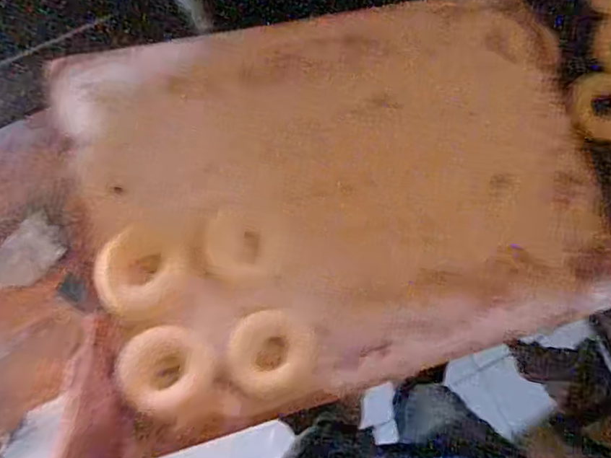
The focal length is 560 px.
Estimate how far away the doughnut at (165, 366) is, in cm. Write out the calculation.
Endpoints: (115, 371), (214, 371)
Physical span ≈ 9.9 cm
Span in pixels = 214 − 115 = 99 px
Distance from the camera = focal length × physical span / span in pixels = 560 × 9.9 / 99 = 56.0 cm
